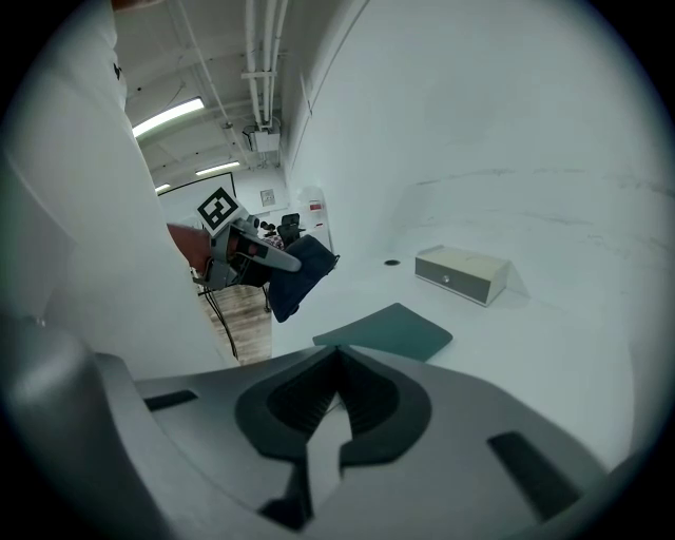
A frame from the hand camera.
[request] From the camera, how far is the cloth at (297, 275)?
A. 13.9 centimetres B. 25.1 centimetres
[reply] B.
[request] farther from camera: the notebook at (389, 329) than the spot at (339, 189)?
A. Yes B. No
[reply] B.
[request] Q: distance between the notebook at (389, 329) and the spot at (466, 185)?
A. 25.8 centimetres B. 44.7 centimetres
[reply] B.
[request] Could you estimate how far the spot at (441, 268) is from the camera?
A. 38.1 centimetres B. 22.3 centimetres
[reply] A.
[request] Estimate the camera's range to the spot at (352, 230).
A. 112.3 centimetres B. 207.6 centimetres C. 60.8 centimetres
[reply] A.
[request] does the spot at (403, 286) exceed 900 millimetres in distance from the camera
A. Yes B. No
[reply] B.
